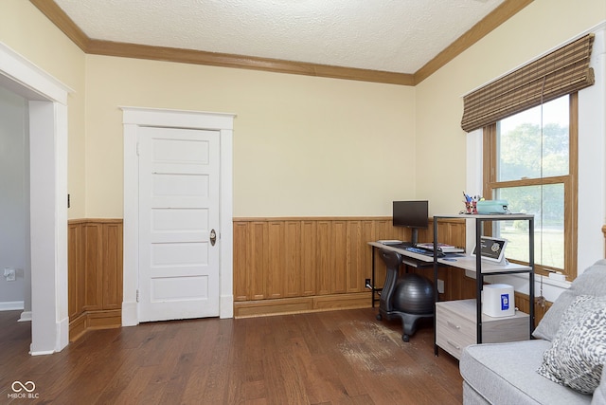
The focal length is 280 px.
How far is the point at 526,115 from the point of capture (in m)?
2.27

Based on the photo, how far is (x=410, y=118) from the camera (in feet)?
11.9

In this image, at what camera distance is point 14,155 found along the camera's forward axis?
3256 millimetres

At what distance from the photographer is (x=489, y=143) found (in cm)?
262

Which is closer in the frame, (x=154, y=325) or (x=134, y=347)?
(x=134, y=347)

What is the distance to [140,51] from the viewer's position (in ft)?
9.55

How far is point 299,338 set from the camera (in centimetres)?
264

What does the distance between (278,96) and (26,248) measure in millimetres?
3183

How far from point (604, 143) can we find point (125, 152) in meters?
3.82

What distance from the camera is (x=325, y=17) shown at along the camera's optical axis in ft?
8.10

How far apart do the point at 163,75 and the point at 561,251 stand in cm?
382

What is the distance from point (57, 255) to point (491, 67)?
13.3 ft

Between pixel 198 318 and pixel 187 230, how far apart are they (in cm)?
96

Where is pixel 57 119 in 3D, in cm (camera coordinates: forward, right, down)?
(242, -209, -71)

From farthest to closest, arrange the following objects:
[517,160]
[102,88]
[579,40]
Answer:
[102,88] > [517,160] > [579,40]

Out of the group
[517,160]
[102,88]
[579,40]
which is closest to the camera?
[579,40]

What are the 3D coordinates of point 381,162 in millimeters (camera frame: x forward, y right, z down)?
(3545, 974, -496)

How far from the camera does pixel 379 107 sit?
11.6 ft

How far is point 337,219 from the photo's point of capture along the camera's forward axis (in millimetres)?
3385

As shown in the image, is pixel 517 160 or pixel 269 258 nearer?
pixel 517 160

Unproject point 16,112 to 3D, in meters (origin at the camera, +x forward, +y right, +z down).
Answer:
(3.27, -3.29, -1.03)

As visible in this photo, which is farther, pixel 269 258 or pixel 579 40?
pixel 269 258

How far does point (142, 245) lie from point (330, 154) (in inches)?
90.2
